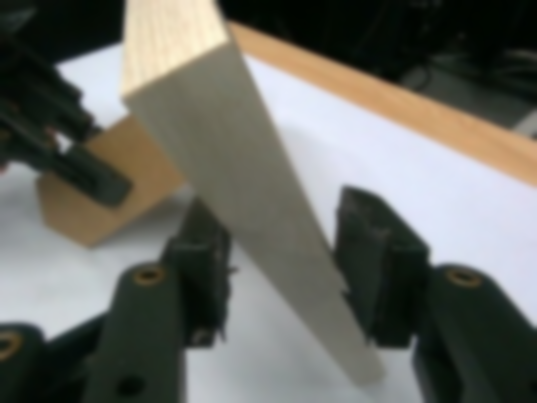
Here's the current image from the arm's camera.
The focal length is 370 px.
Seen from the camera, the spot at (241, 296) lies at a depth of 23.7 centimeters.
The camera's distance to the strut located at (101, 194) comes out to 20.9 centimeters.
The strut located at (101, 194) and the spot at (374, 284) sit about 18.0 centimeters from each other.
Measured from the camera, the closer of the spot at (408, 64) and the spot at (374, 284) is the spot at (374, 284).
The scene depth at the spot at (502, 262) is 25.7 centimeters.
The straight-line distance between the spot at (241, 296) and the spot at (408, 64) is 164.6 centimeters.
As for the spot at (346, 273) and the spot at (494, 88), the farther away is the spot at (494, 88).
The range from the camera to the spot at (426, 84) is 161.1 centimeters.
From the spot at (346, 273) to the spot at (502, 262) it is 21.8 centimeters.
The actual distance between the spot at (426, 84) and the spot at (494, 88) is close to 26.9 centimeters.
